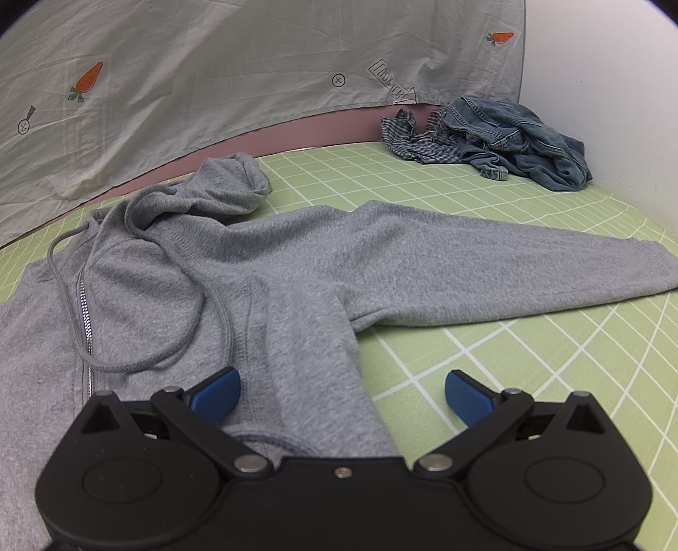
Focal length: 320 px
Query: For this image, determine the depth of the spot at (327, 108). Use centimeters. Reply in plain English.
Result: Judging by eye, the spot at (327, 108) is 50.6 centimeters from the camera.
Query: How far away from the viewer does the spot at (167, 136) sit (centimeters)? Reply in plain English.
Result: Looking through the camera, the spot at (167, 136) is about 39.7 centimeters away.
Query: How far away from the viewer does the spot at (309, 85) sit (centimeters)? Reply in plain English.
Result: The spot at (309, 85) has a depth from the camera of 47.1 centimeters.
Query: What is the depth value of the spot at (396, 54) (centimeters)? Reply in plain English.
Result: The distance between the camera and the spot at (396, 54) comes out to 49.0 centimeters.
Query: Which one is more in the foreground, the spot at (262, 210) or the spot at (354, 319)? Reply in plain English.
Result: Between the spot at (262, 210) and the spot at (354, 319), the one closer to the camera is the spot at (354, 319).
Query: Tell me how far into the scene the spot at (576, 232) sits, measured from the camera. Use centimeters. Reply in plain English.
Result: The z-distance from the camera to the spot at (576, 232) is 29.0 centimeters.
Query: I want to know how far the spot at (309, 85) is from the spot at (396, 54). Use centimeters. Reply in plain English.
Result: The Euclidean distance from the spot at (309, 85) to the spot at (396, 54) measures 19.7 centimeters.
